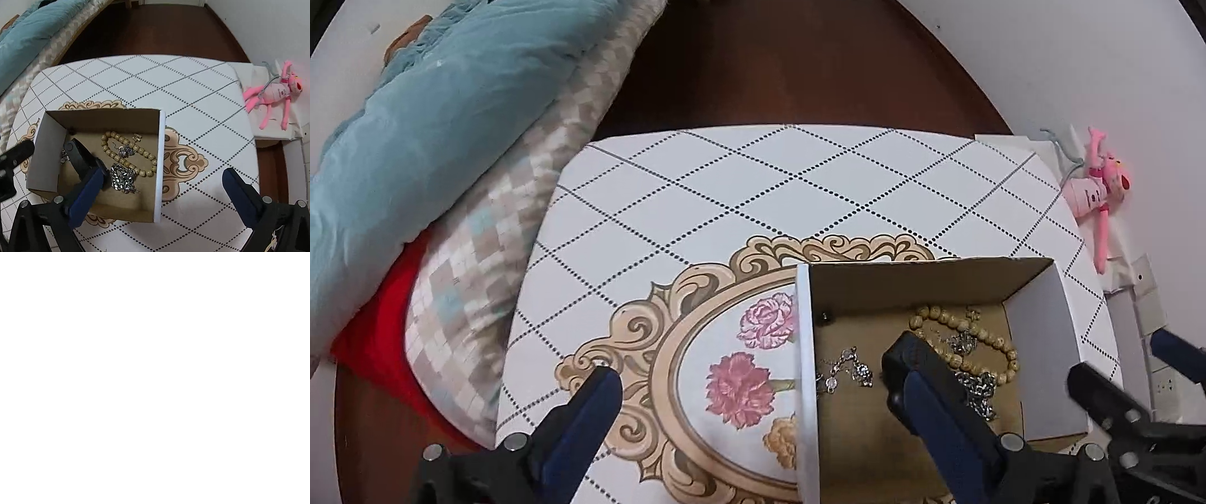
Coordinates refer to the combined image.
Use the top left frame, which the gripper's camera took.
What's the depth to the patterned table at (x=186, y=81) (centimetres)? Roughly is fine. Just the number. 26
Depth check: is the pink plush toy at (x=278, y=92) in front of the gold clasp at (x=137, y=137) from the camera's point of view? No
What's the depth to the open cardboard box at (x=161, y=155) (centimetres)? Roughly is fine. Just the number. 13
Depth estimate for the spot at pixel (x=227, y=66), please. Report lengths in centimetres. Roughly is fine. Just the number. 28
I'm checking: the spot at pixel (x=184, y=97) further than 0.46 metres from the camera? No
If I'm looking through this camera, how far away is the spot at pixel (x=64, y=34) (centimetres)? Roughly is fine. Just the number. 43
